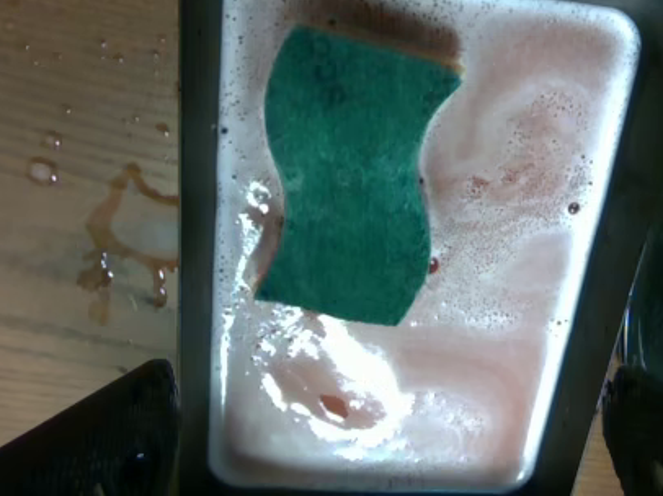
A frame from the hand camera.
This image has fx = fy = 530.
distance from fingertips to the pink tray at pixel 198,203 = 6.5in.
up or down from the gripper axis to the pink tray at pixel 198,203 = Down.
